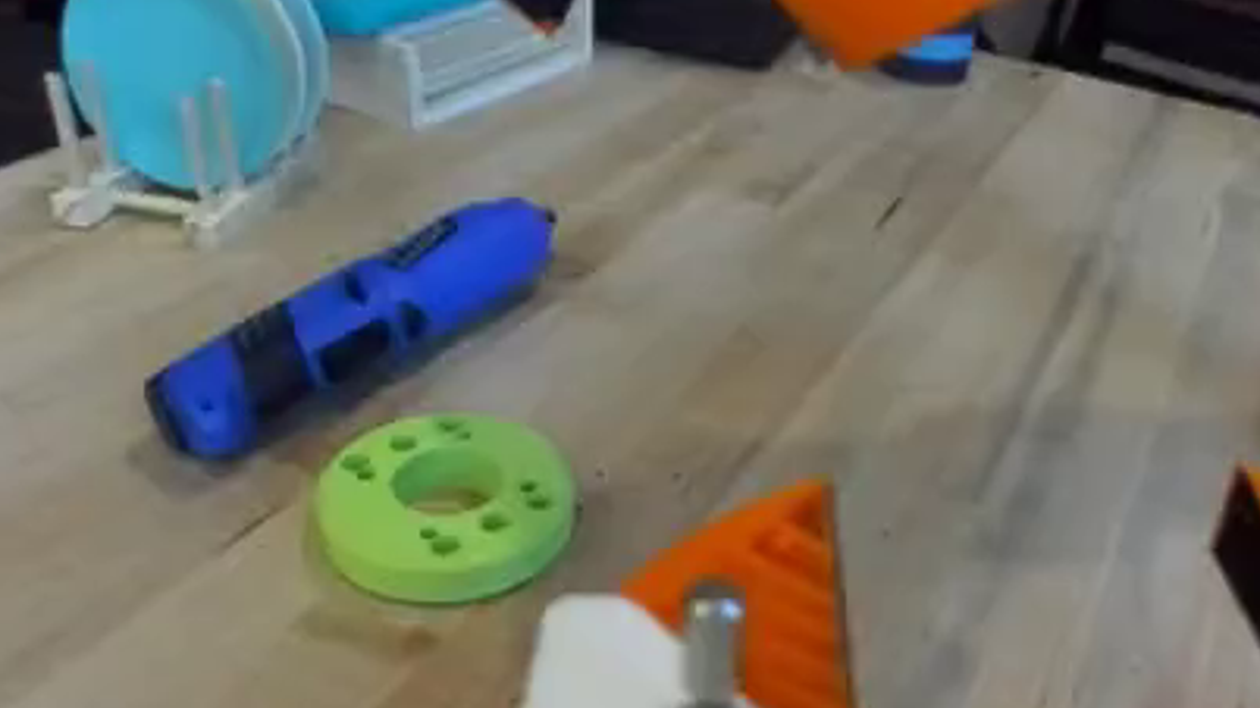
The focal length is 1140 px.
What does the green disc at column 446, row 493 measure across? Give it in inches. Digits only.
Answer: 3.4
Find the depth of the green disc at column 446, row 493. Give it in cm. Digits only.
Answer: 42.3
